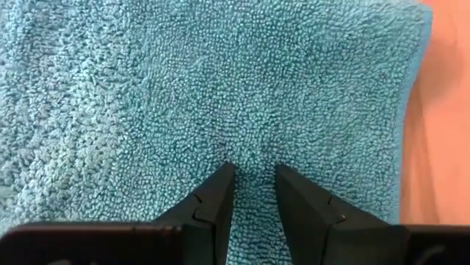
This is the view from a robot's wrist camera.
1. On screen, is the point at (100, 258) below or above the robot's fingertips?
below
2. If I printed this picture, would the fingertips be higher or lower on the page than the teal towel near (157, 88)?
lower
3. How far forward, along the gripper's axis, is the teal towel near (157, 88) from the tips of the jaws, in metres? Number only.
0.013
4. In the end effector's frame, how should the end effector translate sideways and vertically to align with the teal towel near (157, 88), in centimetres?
4.7 to the left; 3.8 up
